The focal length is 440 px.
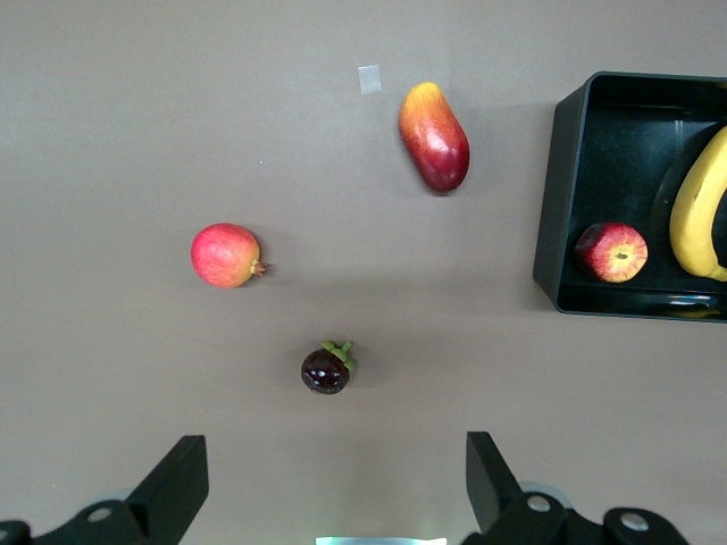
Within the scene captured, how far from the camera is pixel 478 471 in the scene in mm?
131

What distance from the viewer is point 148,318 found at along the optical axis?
0.589 metres

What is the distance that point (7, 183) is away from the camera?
55.1 cm

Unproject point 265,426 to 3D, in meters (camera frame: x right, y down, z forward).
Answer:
(-0.144, 0.211, 0.623)

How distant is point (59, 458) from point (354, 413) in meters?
0.447

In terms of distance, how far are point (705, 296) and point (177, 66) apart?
712 millimetres

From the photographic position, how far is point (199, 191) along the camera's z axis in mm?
547

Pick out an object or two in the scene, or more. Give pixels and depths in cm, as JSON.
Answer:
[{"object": "oblong red-yellow mango", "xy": [434, 136], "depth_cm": 47.4}, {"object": "dark purple fruit", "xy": [326, 368], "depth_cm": 54.3}, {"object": "yellow banana", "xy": [699, 204], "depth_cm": 50.0}, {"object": "small red apple", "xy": [611, 251], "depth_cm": 48.7}, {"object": "pomegranate", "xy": [227, 254], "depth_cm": 49.8}, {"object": "black box", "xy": [559, 183], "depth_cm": 47.9}]

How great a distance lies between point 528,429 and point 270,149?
50.8 cm

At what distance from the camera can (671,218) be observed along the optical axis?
53.0 cm

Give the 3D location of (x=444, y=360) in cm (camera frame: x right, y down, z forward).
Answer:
(10.4, 11.1, 59.0)

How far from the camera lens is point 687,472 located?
61.8 cm

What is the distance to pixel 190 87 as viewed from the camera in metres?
0.518

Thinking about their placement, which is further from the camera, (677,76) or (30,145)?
(30,145)

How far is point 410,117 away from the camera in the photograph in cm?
47.7

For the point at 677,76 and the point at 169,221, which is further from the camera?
the point at 169,221

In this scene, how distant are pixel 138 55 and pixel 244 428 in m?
0.498

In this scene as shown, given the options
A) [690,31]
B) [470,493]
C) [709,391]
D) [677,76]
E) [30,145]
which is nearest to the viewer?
[470,493]
